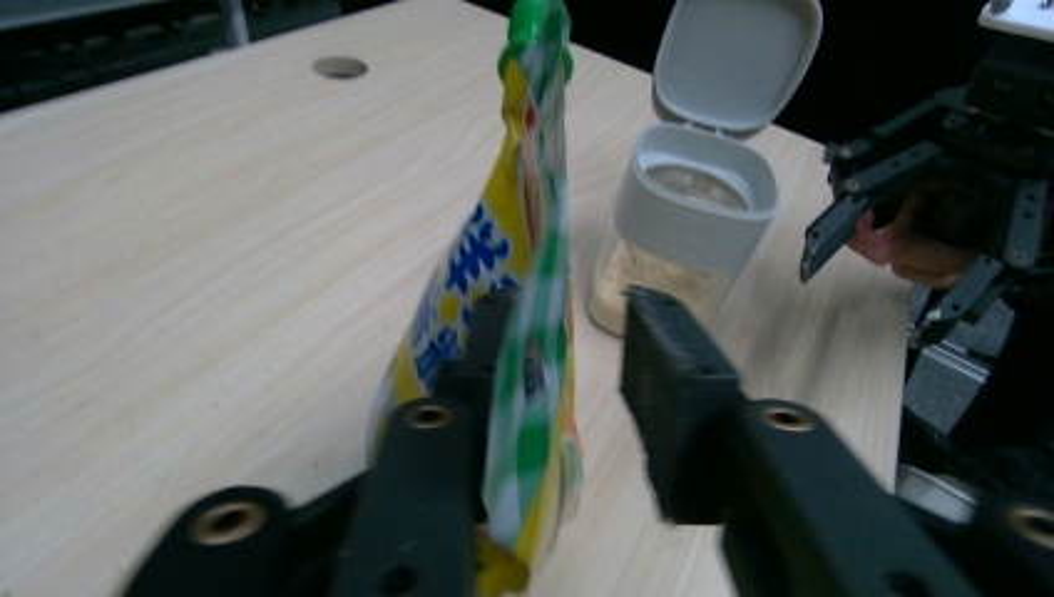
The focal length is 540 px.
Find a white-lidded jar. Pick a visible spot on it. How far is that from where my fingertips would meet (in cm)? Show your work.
Where the fingertips would meet: pixel (573, 334), depth ≈ 11.4 cm
White-lidded jar: pixel (749, 43), depth ≈ 27.8 cm
Ahead = object depth - fingertip depth = 27.8 - 11.4 = 16.4 cm
Right of the fingertips ≈ 10.6 cm
Down from the fingertips ≈ -14.0 cm
Distance = √(ahead² + right² + down²) = √(16.4² + 10.6² + (-14.0)²) = 24.0 cm
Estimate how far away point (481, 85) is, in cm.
51.7
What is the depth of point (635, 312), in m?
0.102
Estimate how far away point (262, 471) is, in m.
0.234
